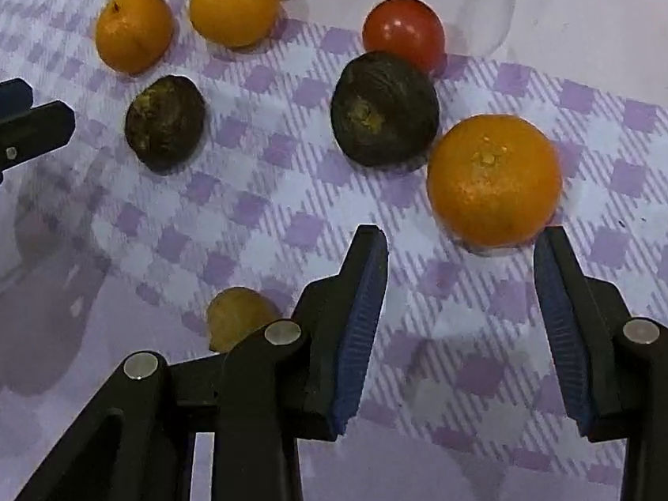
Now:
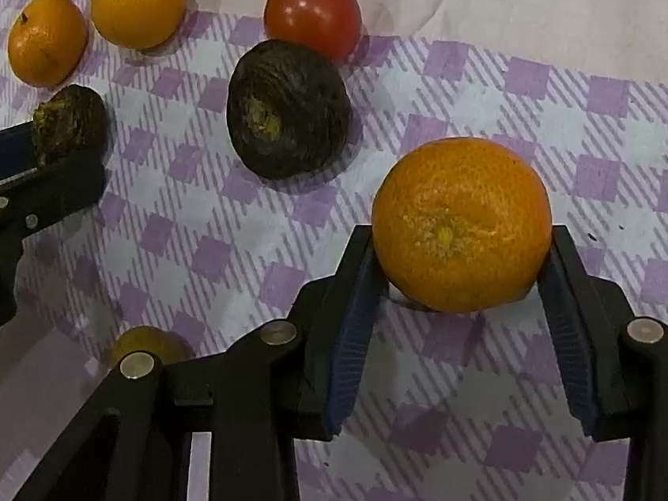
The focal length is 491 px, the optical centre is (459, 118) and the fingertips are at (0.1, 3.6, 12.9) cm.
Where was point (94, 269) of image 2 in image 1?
[180, 238]
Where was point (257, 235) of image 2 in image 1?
[348, 213]
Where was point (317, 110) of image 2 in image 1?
[418, 112]
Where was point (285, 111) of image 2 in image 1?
[390, 111]
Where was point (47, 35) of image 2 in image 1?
[138, 25]
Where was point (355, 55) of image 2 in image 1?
[436, 70]
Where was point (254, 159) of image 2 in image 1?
[355, 148]
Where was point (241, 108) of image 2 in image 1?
[346, 106]
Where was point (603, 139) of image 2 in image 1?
[634, 148]
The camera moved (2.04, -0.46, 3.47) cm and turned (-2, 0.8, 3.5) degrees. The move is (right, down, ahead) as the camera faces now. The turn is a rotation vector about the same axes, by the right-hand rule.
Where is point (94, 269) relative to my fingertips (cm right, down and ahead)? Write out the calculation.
Match in image 1: (180, 238)
Lens distortion: too large to triangulate
Depth by eye ≈ 13.2 cm
Right of the camera ≈ -12.9 cm
Down from the camera ≈ 5.3 cm
Offset = (right, down, depth) - fingertips = (-12.9, 5.3, 13.2) - (0.1, 3.6, 12.9) = (-13.0, 1.7, 0.3) cm
If I closed now, would that point be between the fingertips? no
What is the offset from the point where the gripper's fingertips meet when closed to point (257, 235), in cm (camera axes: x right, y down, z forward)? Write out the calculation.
Match in image 1: (348, 213)
Lens distortion: too large to triangulate
Depth by eye ≈ 13.4 cm
Right of the camera ≈ -6.0 cm
Down from the camera ≈ 3.4 cm
Offset = (right, down, depth) - fingertips = (-6.0, 3.4, 13.4) - (0.1, 3.6, 12.9) = (-6.1, -0.2, 0.5) cm
If I closed now, would that point be between the fingertips? no
